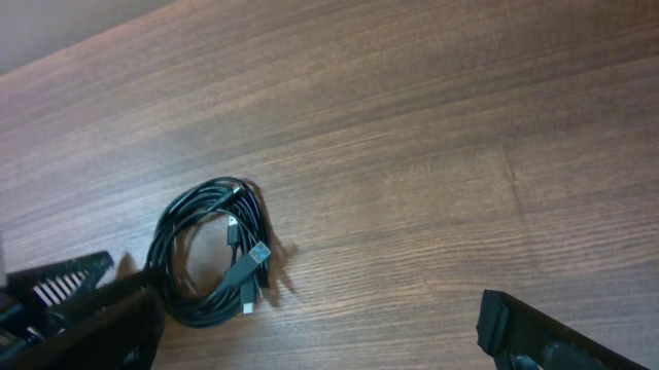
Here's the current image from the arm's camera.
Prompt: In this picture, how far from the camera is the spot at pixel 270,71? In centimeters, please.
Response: I'd estimate 33.5 centimeters.

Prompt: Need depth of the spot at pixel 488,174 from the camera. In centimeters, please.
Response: The spot at pixel 488,174 sits about 25.2 centimeters away.

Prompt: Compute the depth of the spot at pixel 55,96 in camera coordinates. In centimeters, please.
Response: Around 41.6 centimeters.

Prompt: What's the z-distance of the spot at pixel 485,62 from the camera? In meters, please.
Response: Looks like 0.278 meters.

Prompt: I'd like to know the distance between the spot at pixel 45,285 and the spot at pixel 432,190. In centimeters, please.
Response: 33.2 centimeters

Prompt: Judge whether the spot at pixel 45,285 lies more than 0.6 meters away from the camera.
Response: No

